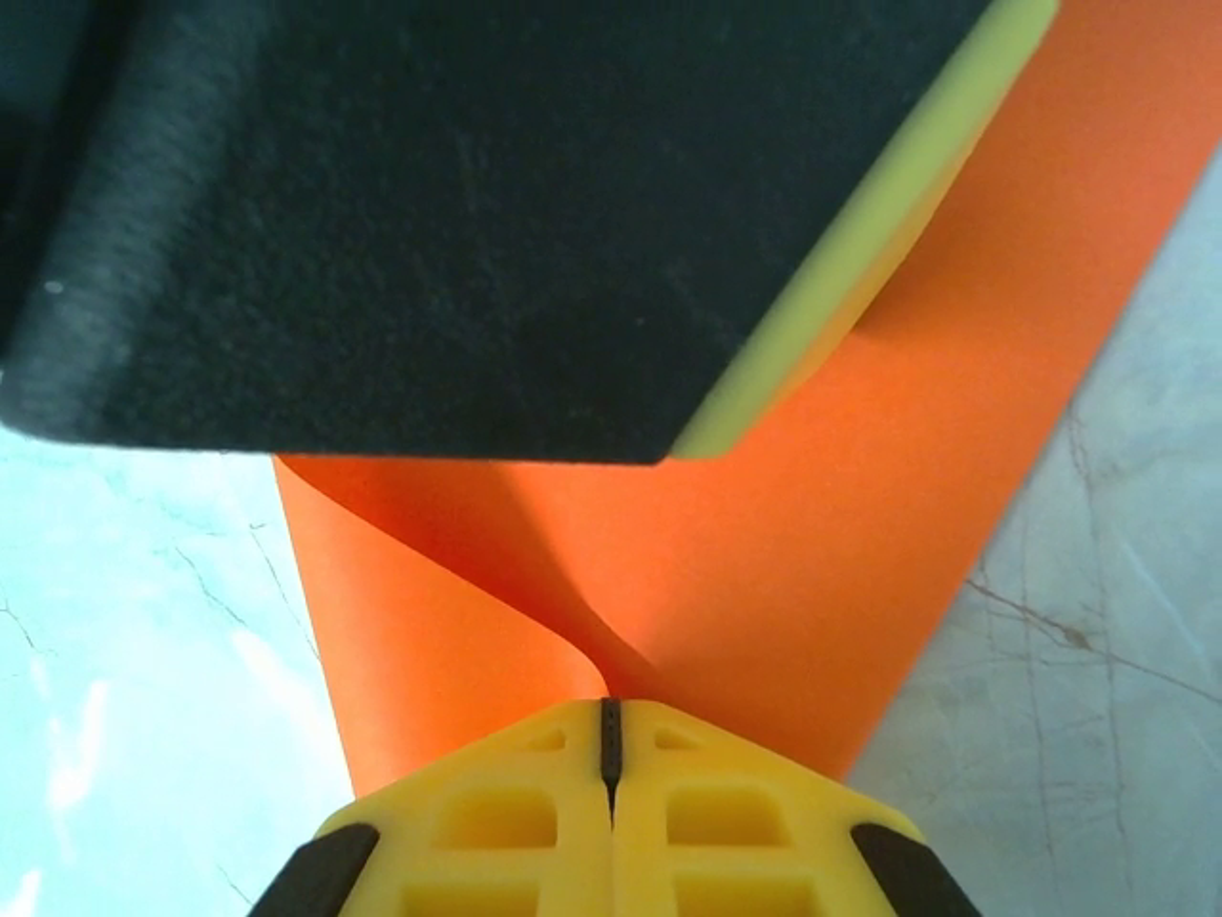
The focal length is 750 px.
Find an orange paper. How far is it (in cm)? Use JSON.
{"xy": [760, 587], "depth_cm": 8.9}
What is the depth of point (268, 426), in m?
0.037
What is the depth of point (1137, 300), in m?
0.073
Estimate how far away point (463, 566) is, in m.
0.107
